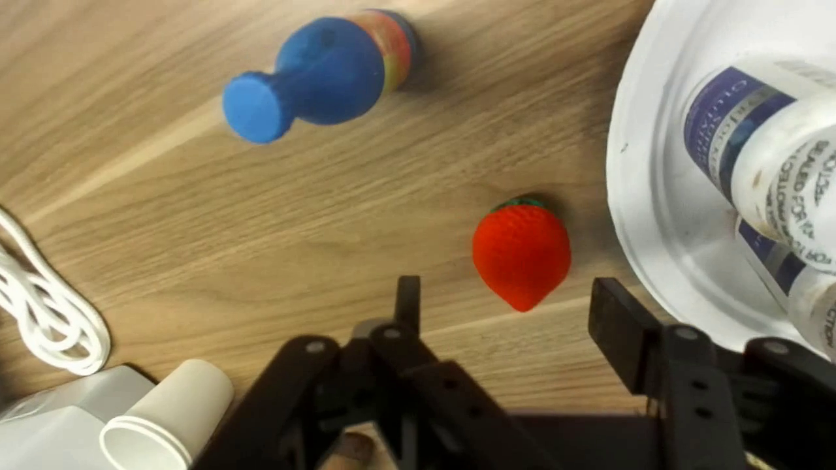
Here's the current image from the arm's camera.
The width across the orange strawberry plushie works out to 4.0 cm.
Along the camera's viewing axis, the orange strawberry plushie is 18.4 cm out.
